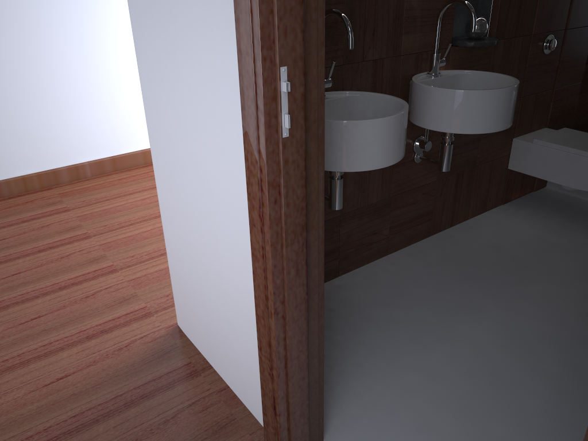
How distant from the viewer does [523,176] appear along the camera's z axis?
9.97ft

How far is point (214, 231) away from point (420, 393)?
0.89m

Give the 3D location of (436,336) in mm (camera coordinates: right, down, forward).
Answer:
(552, 448, 1970)

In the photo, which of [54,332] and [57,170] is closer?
[54,332]

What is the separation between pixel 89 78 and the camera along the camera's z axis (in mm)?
3357

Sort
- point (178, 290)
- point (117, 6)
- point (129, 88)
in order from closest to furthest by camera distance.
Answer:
point (178, 290) → point (117, 6) → point (129, 88)

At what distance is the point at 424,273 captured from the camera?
237cm

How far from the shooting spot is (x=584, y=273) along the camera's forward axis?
234 centimetres

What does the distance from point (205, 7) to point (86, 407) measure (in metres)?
1.31

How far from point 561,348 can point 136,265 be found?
1.88 metres

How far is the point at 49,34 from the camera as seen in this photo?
3.13 metres

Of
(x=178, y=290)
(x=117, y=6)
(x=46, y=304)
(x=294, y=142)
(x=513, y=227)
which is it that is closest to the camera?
(x=294, y=142)

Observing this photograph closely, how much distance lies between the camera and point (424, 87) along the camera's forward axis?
1985mm

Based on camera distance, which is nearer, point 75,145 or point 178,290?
point 178,290

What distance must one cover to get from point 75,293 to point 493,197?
2267 millimetres

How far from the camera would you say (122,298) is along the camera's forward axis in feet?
7.35

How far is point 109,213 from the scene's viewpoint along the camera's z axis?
9.91ft

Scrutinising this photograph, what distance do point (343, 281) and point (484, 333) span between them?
641mm

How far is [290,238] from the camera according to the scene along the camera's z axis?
1.13 metres

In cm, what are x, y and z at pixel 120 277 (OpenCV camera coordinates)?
(-81, 27, 239)

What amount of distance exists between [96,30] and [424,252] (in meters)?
2.48

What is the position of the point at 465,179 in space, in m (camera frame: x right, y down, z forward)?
(0.91, -0.22, 2.69)

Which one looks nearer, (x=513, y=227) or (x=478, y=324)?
(x=478, y=324)
